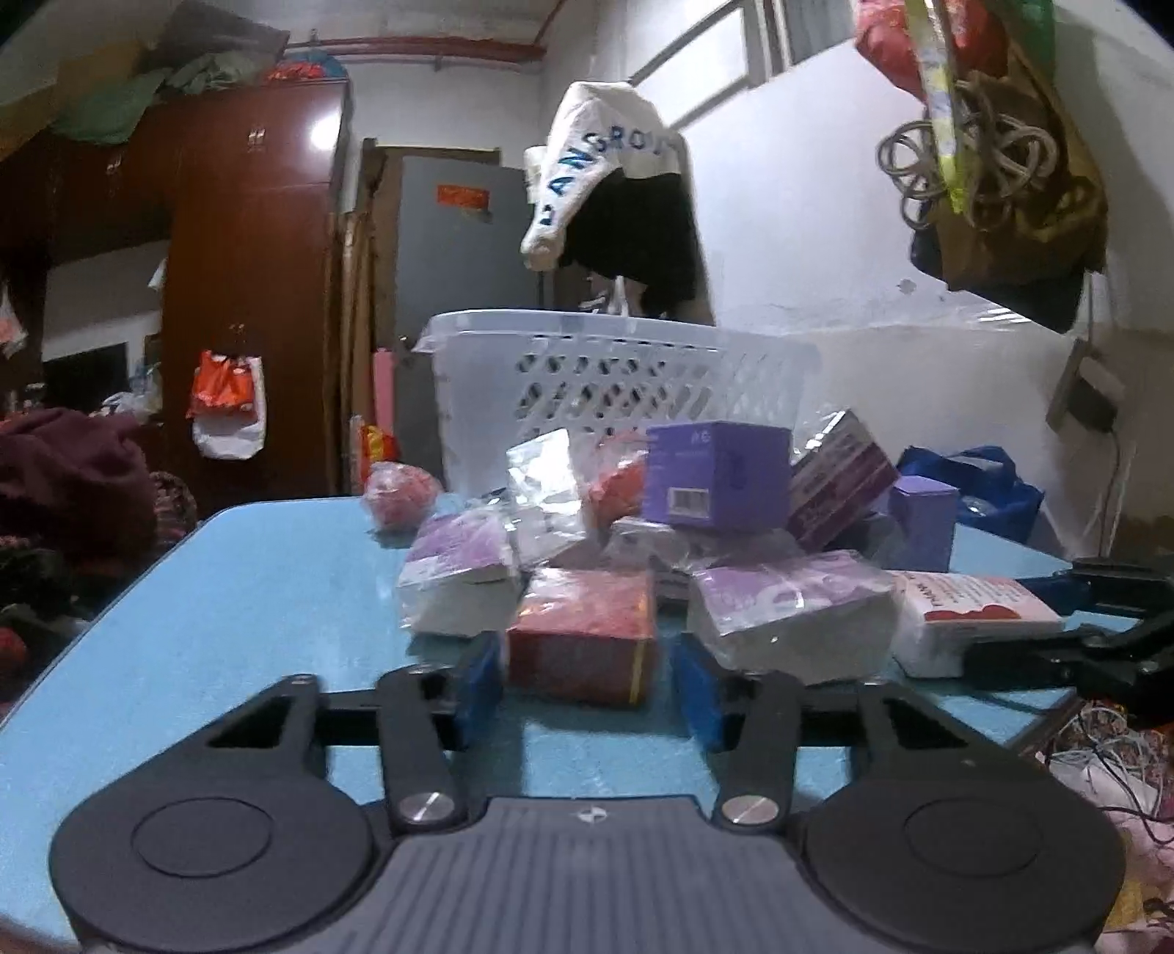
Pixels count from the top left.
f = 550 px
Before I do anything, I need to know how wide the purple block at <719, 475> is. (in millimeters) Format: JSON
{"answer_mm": 38}

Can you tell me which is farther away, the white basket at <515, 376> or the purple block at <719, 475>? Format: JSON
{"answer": "white basket"}

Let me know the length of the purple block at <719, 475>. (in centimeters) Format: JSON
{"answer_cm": 5.5}

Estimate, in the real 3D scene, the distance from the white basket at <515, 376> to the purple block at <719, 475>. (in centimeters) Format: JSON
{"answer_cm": 15.8}

